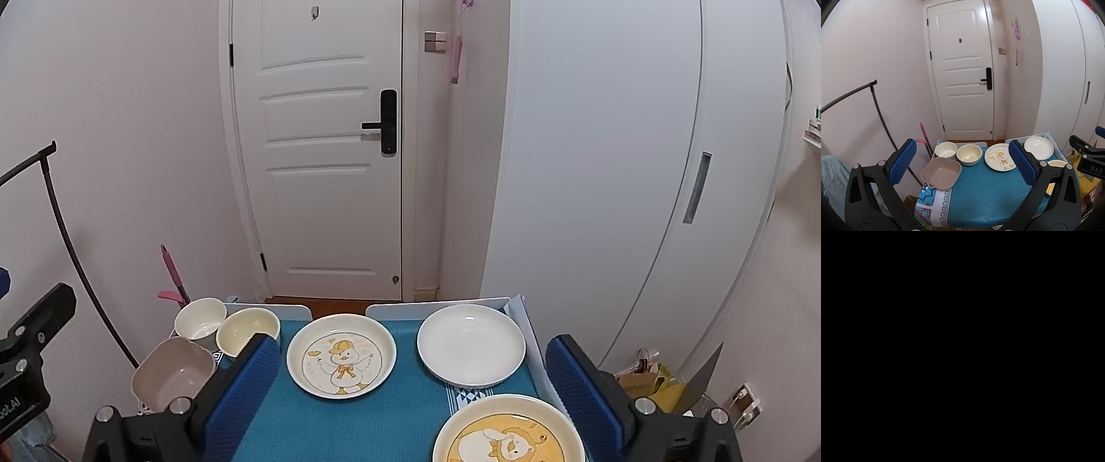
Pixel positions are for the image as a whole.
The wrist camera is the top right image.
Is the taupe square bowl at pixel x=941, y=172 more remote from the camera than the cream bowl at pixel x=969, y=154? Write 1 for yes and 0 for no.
0
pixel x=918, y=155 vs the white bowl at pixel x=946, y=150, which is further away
Pixel x=918, y=155.
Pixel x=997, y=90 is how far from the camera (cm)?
126.0 centimeters.
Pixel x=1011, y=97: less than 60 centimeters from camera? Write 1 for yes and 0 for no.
0
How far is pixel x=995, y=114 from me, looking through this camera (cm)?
138.9 centimeters.
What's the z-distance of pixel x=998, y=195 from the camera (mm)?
333 millimeters.
